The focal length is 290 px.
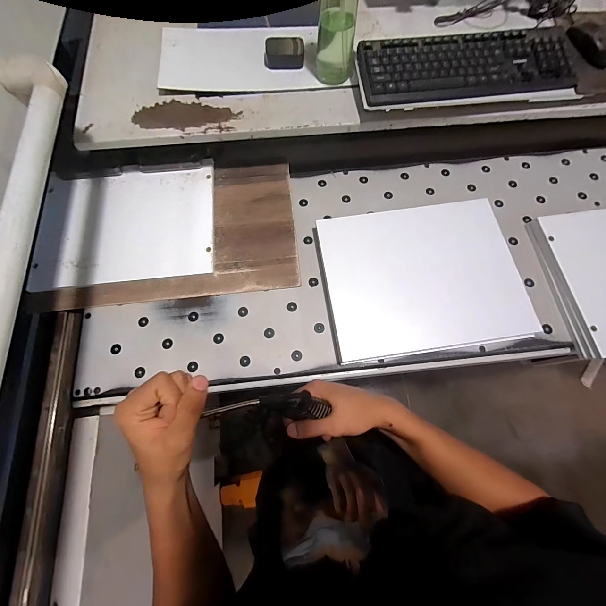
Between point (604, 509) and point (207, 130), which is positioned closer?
point (207, 130)

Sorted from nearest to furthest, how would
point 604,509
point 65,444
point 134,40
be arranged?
point 65,444, point 134,40, point 604,509

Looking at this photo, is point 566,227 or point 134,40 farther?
point 566,227

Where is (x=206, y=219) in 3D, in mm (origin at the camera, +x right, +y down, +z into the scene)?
(-210, -183, 636)

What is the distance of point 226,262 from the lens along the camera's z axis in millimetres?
618

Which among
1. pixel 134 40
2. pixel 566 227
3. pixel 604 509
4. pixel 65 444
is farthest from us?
pixel 604 509

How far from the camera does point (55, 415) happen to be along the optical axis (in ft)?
1.801

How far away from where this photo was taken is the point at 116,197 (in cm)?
64.2

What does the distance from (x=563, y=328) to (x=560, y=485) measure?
4.300 ft

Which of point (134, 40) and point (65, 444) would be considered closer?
point (65, 444)

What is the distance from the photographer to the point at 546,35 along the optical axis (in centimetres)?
58.6

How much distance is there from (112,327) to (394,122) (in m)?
0.705

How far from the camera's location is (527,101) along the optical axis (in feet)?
1.904

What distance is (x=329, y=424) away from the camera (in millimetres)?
352

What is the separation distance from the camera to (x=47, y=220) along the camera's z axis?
2.035ft

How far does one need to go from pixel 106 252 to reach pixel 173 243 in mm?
138

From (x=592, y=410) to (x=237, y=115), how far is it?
190.4 centimetres

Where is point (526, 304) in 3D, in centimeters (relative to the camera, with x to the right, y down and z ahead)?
(42.9, 0.2, 55.9)

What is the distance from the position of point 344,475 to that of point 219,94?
72.8 centimetres

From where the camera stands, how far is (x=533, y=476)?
53.51 inches

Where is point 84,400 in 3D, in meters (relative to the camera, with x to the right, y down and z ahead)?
(-0.407, 0.182, 0.543)

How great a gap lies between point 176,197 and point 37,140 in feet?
0.865

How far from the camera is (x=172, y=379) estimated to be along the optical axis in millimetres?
271
